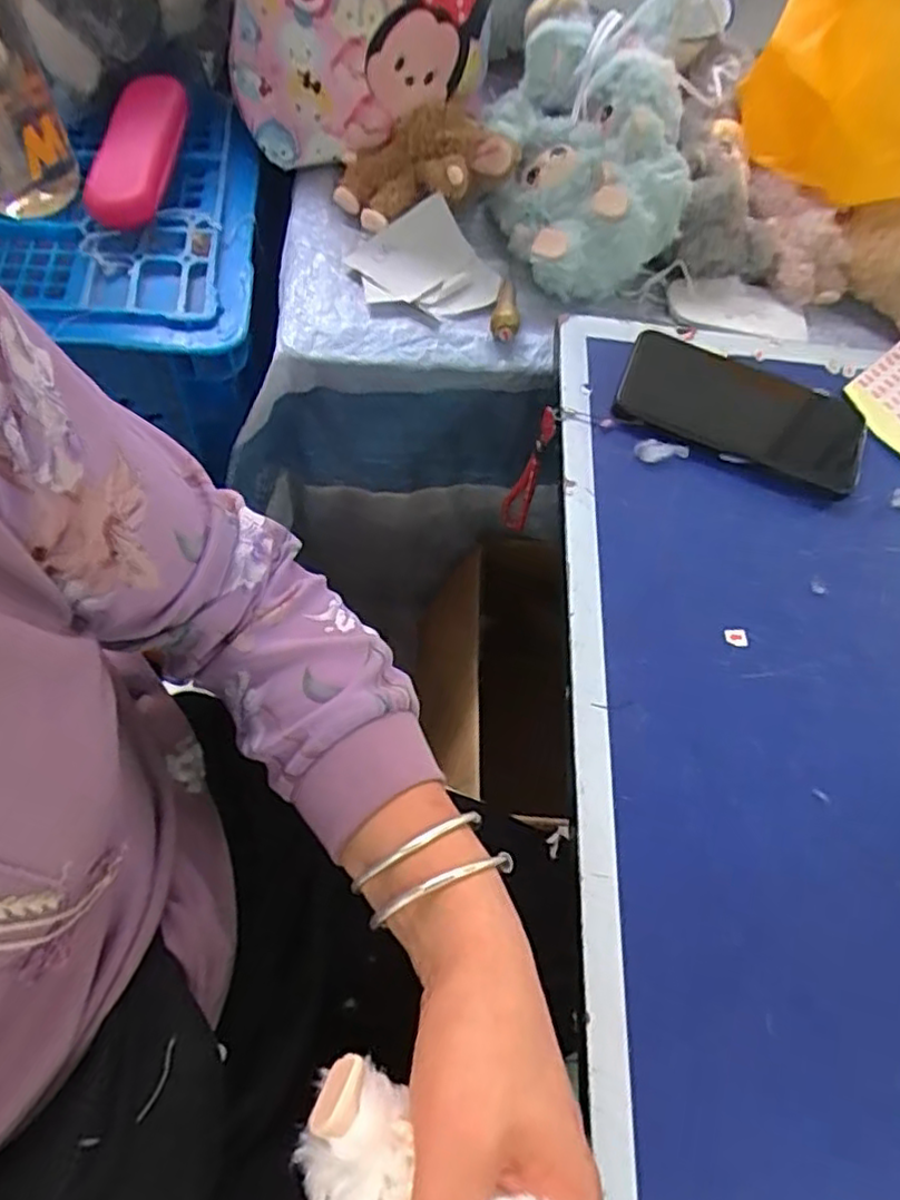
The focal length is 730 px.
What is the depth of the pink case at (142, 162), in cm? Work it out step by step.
Edge pixels: (169, 75), (107, 228)
Actual span: about 12.1 cm
Span in pixels = sqrt((169 - 107)^2 + (228 - 75)^2) = 165 px
Depth = focal length * actual span / span in pixels = 730 * 12.1 / 165 = 53.5 cm
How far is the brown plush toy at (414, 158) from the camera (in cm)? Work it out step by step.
Edge pixels: (340, 209), (488, 128)
Actual span: about 13.0 cm
Span in pixels = sqrt((488 - 340)^2 + (209 - 128)^2) = 169 px
Depth = focal length * actual span / span in pixels = 730 * 13.0 / 169 = 56.2 cm
